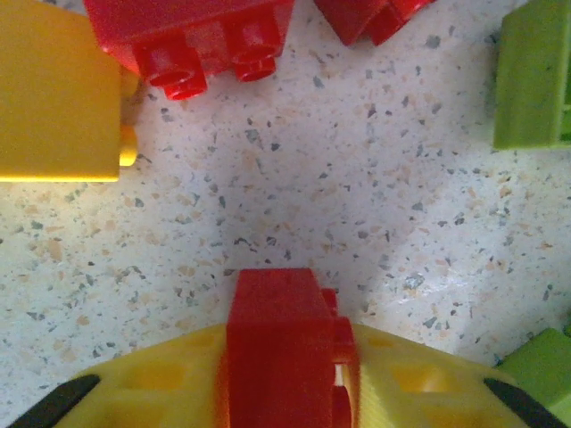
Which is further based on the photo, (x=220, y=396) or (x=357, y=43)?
(x=357, y=43)

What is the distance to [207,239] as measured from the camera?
9.0 cm

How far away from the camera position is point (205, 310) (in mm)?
92

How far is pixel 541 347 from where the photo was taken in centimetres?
9.7

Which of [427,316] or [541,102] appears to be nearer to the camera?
[541,102]

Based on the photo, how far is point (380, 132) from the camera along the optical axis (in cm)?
8.9

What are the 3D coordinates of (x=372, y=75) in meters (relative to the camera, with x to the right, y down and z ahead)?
(0.022, -0.035, 0.086)

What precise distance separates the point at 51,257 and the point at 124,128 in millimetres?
40

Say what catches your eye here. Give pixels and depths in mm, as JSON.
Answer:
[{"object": "red brick", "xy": [271, 329], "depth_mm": 63}]

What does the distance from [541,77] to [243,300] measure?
78 millimetres

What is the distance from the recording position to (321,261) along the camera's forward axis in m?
0.093

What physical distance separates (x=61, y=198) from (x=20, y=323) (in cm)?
3.5

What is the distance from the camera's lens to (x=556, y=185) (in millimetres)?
94

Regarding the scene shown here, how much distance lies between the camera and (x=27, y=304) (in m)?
0.089

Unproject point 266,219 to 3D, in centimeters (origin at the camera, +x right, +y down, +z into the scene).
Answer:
(-0.5, 0.2, 9.0)

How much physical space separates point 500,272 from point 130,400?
9.6 centimetres

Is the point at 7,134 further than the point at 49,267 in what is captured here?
No

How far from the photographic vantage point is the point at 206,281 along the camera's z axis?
91 millimetres
